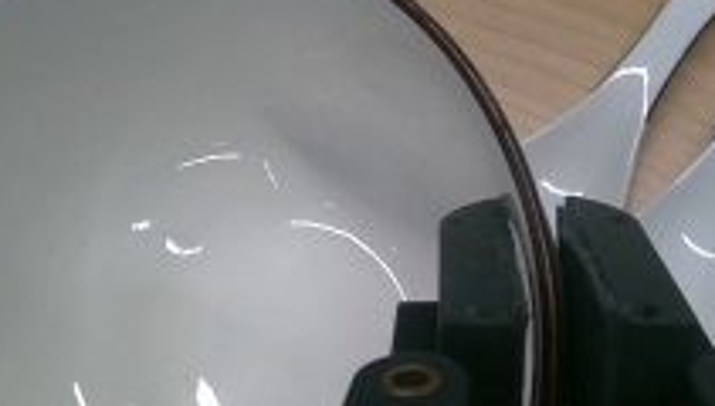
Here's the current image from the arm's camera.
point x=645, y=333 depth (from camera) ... 7.1 centimeters.
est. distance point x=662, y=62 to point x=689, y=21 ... 1.6 centimeters.
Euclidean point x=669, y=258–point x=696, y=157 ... 3.9 centimeters.
